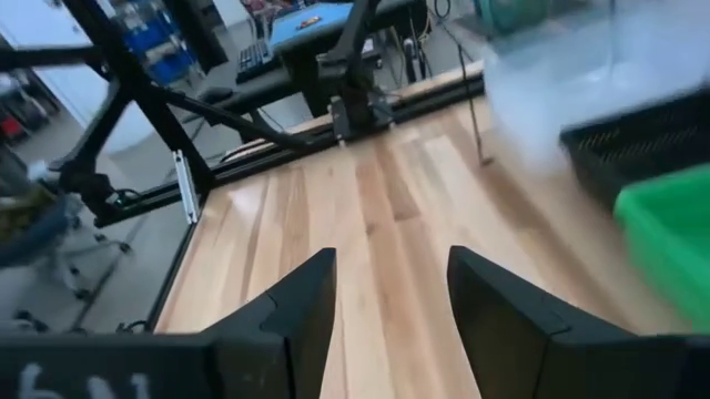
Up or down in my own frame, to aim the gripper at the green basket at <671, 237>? down
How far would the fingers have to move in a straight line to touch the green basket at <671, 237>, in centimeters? approx. 26.6 cm
